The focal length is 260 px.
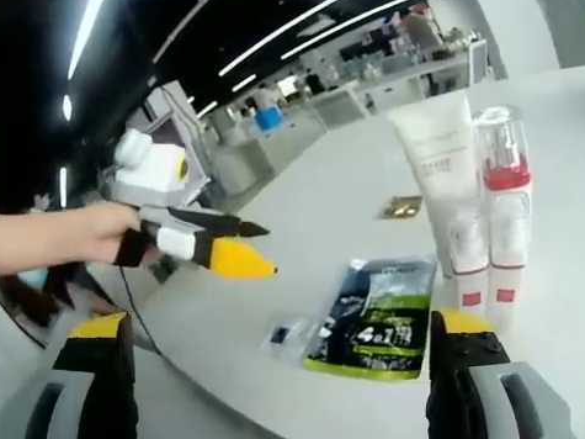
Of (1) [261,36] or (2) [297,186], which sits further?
(1) [261,36]

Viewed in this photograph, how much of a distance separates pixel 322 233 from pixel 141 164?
0.325 metres

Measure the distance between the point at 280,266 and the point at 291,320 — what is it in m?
0.133

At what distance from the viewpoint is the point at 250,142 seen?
3458 mm

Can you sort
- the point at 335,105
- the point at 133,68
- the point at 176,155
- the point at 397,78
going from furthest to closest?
the point at 397,78, the point at 335,105, the point at 133,68, the point at 176,155

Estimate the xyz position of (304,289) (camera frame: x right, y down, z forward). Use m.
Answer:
(0.018, 0.097, 0.355)

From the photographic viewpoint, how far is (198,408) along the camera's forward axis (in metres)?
0.235

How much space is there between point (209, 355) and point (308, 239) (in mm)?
258

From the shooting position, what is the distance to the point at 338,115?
2064mm

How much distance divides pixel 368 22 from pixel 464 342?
5.243m

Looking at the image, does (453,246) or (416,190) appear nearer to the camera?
(453,246)

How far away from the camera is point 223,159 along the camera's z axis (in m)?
3.637

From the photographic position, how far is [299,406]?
0.657 feet

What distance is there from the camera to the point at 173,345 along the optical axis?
14.21 inches

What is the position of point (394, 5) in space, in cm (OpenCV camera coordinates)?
(195.6, -384.8, 330.2)

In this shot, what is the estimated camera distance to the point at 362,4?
11.252 feet

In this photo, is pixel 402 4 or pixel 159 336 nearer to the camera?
pixel 159 336

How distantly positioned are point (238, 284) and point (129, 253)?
0.230 metres

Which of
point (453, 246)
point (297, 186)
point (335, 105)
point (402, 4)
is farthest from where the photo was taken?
point (402, 4)

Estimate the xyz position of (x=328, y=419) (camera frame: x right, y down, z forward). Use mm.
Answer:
(33, 174, 176)

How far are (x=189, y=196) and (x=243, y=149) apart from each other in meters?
3.075

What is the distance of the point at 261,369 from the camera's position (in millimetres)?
260

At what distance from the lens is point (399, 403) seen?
0.526 feet
